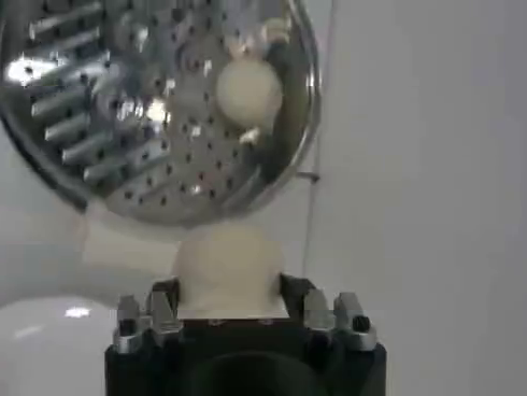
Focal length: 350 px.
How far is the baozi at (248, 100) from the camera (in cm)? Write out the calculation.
Actual size ≈ 7.2 cm
Opposite edges: (247, 129), (250, 58)
Apparent size = √((250 - 247)² + (129 - 58)²) = 71 px
Depth = focal length · actual size / apparent size = 350 · 7.2 / 71 = 35.5 cm
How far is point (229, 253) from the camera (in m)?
0.185
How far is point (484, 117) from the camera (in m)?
0.378
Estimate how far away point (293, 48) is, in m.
0.360
